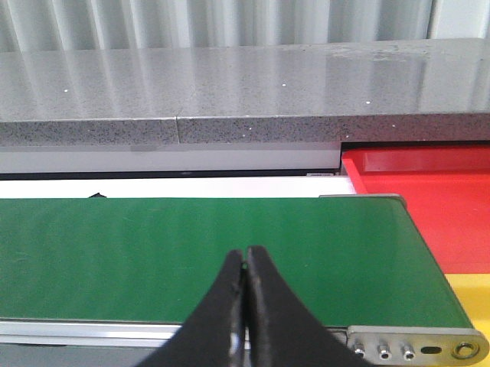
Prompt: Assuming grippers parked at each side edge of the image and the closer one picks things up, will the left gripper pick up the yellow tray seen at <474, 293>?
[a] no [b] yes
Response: a

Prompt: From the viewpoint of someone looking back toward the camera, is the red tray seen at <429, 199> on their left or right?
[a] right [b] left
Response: b

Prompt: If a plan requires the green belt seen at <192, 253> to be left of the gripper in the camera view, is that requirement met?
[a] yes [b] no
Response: a

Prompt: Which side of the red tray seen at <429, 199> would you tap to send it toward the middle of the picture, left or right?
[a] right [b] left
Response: a

